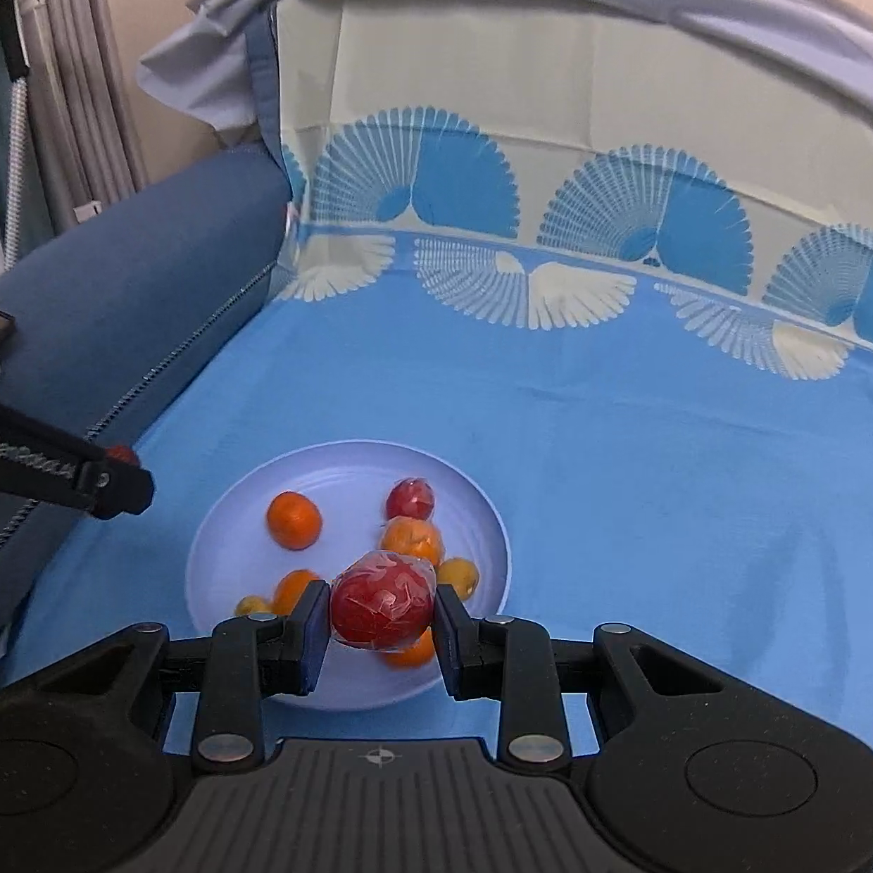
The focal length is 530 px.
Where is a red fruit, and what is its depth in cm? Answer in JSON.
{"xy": [412, 497], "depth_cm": 33.9}
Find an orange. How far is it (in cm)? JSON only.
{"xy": [294, 519], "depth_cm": 32.5}
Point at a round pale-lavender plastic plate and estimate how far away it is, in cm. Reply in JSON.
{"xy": [236, 560], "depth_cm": 33.1}
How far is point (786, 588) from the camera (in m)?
0.28
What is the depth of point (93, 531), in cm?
35.3
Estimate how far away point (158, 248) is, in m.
0.44
